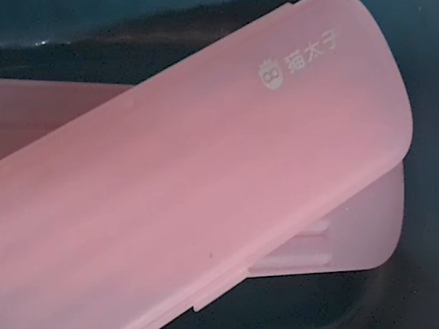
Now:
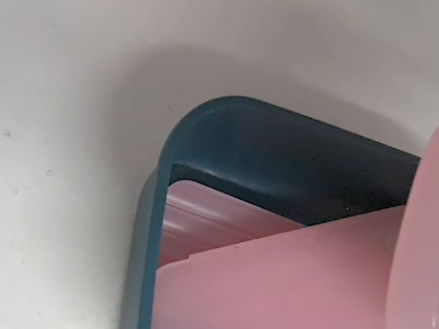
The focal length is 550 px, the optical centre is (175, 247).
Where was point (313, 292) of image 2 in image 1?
[148, 196]
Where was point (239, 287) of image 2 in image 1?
[19, 227]
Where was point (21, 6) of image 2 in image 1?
out of view
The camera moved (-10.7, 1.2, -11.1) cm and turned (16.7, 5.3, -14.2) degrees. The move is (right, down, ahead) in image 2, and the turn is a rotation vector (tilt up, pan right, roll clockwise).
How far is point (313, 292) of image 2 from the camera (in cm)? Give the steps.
Same point in image 1: (148, 196)
Lens distortion: small
Without the rotation = (148, 196) rotated by (-16.7, -5.3, 14.2) degrees = (90, 345)
Parallax in x = 90 - 313 = -223 px
Pixels from centre = 90 - 175 = -85 px
Depth = (focal length * move right - pixels from centre * move ahead) / parallax = (550 * (-10.7) - (-85) * (-11.1)) / (-223) = (-5885 - 943.5) / (-223) = -6828.5 / (-223) = 30.6 cm
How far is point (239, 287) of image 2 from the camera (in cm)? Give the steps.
Same point in image 1: (19, 227)
Lens distortion: small
Without the rotation = (19, 227) rotated by (-16.7, -5.3, 14.2) degrees = (-52, 344)
Parallax in x = -52 - 239 = -291 px
Pixels from centre = -52 - 175 = -227 px
Depth = (focal length * move right - pixels from centre * move ahead) / parallax = (550 * (-10.7) - (-227) * (-11.1)) / (-291) = (-5885 - 2519.7) / (-291) = -8404.7 / (-291) = 28.9 cm
